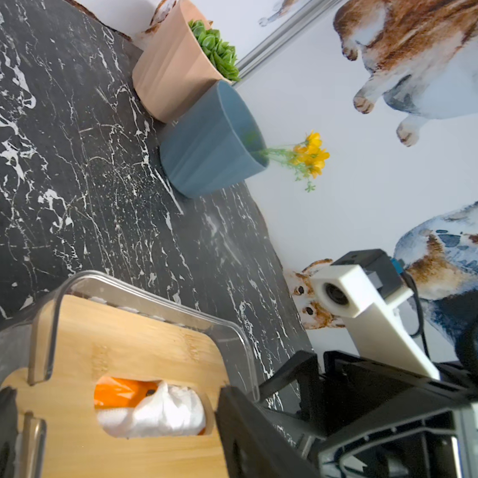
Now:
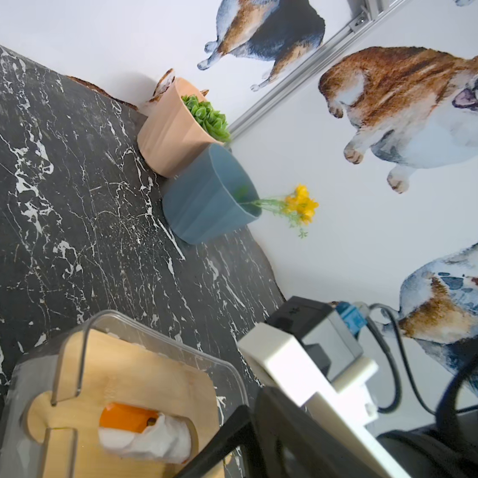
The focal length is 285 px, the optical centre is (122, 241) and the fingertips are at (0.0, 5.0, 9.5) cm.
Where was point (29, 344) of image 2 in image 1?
[13, 308]
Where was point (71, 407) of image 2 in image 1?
[55, 385]
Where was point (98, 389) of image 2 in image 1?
[86, 361]
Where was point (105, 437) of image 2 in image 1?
[101, 416]
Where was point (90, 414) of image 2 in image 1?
[81, 390]
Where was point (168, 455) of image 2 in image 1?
[179, 428]
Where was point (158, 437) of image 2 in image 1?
[162, 409]
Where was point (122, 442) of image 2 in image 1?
[116, 420]
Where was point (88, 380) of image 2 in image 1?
[72, 352]
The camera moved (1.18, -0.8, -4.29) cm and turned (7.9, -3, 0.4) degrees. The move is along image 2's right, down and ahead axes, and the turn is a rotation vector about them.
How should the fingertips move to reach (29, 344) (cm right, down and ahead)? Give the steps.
In image 1: (13, 308)
Lens distortion: small
With the camera's turn undone = (13, 308) rotated by (-7.9, 3, -0.4) degrees = (26, 350)
Shift in y = 350 − 344 = 6 px, too small to triangulate
Estimated depth ≈ 26.1 cm
Right of the camera ≈ -8.5 cm
Down from the camera ≈ 8.8 cm
Offset = (right, down, depth) − fingertips = (-8.5, 8.8, 26.1) − (0.0, 5.0, 9.5) = (-8.5, 3.8, 16.6) cm
Between the fingers? no
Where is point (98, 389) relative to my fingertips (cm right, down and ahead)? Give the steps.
In image 1: (86, 361)
Lens distortion: small, but non-square pixels can throw off triangulation
Estimated depth ≈ 19.7 cm
Right of the camera ≈ -1.7 cm
Down from the camera ≈ 9.6 cm
Offset = (right, down, depth) − fingertips = (-1.7, 9.6, 19.7) − (0.0, 5.0, 9.5) = (-1.7, 4.6, 10.2) cm
Between the fingers? no
